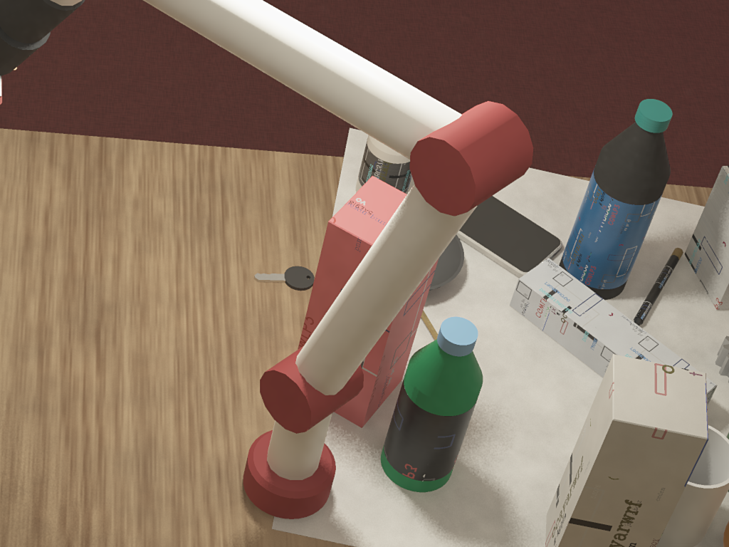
the bottle near (433, 409) depth estimate - 1.5 m
depth to the pen near (658, 286) - 1.8 m
closest between the spot at pixel (693, 182) and the key near (290, 278) - The key near (290, 278)
measured depth of the spot at pixel (342, 278) - 1.5 m
the spot at pixel (604, 168) camera depth - 1.7 m
camera range to the spot at pixel (571, 374) - 1.7 m
